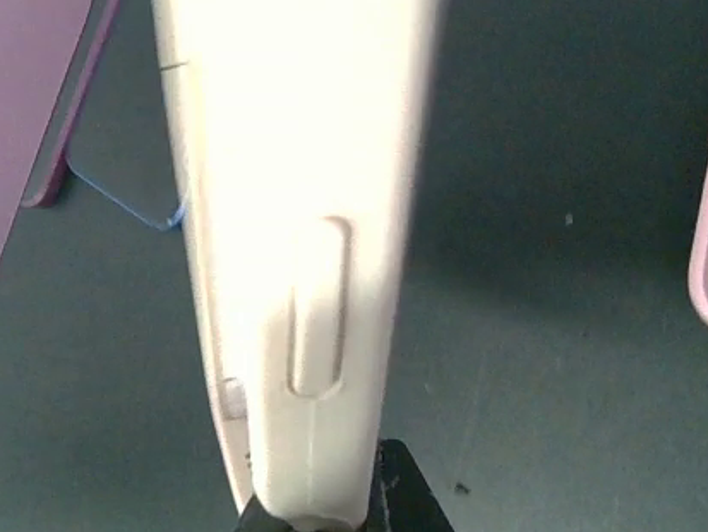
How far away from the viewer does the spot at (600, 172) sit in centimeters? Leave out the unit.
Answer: 18.6
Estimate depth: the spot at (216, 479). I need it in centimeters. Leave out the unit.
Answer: 24.0
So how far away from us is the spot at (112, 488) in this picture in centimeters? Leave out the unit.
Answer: 26.1
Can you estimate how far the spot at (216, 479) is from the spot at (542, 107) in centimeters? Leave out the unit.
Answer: 16.6
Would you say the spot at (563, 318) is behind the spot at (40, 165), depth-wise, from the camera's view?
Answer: No.
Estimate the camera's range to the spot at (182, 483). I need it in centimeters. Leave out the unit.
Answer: 24.6
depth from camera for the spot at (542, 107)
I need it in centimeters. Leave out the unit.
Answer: 19.4
